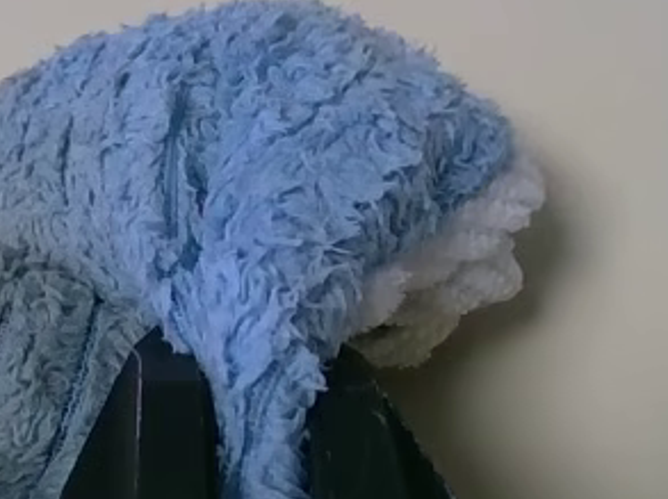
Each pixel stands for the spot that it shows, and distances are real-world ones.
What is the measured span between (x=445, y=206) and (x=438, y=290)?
0.013 m

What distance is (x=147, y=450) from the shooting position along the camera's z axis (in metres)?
0.088

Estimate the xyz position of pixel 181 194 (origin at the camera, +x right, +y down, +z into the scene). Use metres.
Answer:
(-0.019, -0.007, 0.111)

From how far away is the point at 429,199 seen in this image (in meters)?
0.116

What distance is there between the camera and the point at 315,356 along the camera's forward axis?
0.102 meters

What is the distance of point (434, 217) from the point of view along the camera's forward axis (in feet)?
0.385

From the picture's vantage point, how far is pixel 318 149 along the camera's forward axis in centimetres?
11.2

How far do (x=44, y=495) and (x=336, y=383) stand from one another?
4.1cm

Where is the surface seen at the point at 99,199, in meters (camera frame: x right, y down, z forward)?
(-0.031, -0.007, 0.116)

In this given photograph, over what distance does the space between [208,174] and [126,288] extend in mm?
19

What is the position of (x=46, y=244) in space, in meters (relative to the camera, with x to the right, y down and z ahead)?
(-0.040, -0.001, 0.120)

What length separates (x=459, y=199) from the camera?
0.121 m

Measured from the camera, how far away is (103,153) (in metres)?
0.118

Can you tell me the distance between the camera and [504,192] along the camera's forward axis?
12.4cm

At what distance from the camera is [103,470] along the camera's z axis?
0.088 meters

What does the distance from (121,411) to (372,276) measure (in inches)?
1.42
